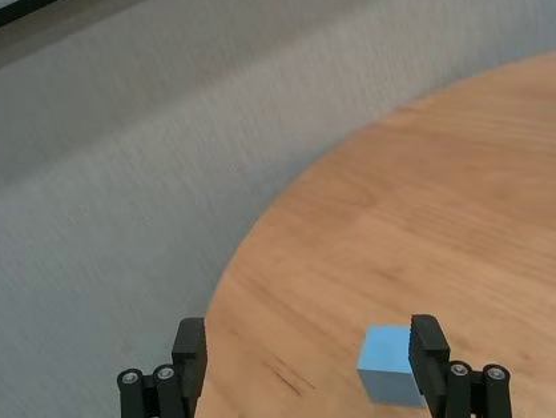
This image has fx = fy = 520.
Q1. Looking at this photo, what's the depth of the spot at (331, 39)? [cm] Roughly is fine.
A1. 51 cm

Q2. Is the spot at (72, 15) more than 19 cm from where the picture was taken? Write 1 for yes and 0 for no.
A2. 1

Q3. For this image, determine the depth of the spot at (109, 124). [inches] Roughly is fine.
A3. 18 in

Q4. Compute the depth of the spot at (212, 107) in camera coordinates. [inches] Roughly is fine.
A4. 19 in

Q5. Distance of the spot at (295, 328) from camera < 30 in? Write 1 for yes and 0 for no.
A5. 1

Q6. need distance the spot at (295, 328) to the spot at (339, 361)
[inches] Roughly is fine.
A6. 2 in

